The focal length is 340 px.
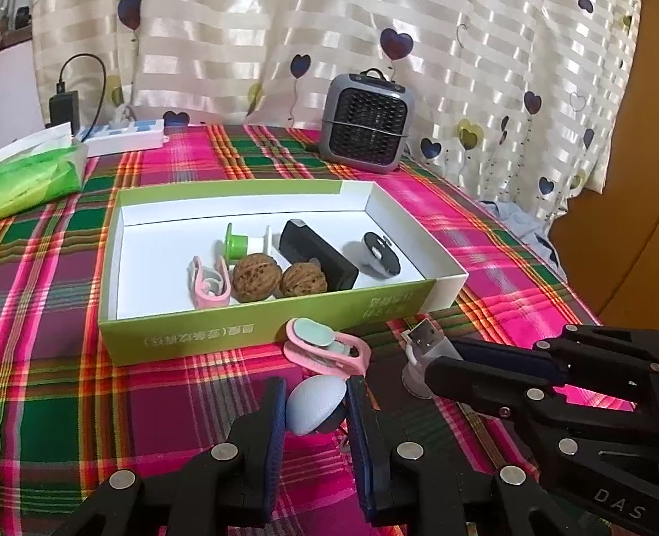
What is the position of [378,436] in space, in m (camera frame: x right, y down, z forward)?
(0.013, 0.045, 0.081)

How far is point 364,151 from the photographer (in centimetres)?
45.1

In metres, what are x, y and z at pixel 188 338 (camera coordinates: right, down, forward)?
(-0.074, 0.036, 0.163)

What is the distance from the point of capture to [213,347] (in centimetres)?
17.5

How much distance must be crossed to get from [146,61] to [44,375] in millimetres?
478

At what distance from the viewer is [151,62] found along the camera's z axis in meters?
0.40

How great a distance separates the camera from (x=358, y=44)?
52.2cm

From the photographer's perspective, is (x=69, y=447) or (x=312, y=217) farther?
(x=312, y=217)

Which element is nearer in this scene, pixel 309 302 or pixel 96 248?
pixel 309 302

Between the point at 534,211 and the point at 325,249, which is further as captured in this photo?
the point at 534,211

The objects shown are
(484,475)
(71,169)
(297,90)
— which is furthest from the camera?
(297,90)

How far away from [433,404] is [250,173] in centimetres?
31.9

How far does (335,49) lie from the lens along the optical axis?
510mm

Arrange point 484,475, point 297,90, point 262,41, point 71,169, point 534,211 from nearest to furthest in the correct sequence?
point 484,475
point 71,169
point 262,41
point 297,90
point 534,211

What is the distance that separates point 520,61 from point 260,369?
0.83m

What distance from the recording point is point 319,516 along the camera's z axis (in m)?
0.12

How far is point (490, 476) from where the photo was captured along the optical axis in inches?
2.68

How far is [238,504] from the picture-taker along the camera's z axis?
61mm

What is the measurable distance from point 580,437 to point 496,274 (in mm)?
265

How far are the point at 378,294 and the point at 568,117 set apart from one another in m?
0.89

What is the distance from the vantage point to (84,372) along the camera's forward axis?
14.5 centimetres

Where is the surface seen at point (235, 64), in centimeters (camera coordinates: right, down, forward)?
(-14.8, -33.8, 46.9)

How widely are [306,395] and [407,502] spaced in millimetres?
52
